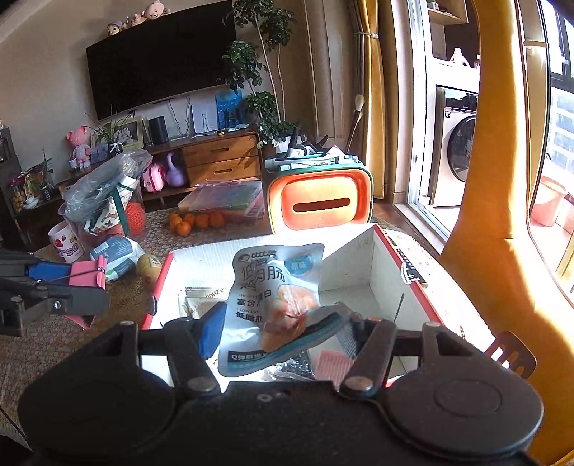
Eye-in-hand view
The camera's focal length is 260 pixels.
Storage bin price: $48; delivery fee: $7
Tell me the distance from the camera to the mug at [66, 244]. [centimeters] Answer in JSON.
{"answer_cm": 52.1}
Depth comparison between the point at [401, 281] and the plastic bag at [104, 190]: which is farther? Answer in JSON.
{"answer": "plastic bag"}
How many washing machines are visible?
There is one washing machine visible.
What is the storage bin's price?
The storage bin costs $48.
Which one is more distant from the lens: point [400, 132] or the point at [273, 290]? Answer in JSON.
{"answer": "point [400, 132]"}
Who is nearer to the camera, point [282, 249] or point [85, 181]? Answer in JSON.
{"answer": "point [282, 249]"}
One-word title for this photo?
Packing
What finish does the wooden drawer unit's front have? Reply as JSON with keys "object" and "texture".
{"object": "drawer unit", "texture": "wood grain"}
